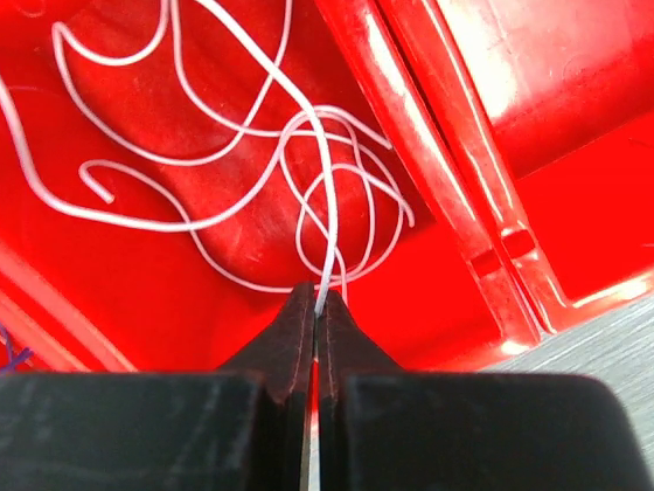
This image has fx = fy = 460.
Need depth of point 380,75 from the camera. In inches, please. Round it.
About 4 inches.
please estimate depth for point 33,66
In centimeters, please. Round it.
About 16 centimeters.
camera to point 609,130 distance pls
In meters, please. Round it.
About 0.18 meters.
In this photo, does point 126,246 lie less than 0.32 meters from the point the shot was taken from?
Yes.
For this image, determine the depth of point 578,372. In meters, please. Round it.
About 0.24 meters.
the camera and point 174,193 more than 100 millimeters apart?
Yes.
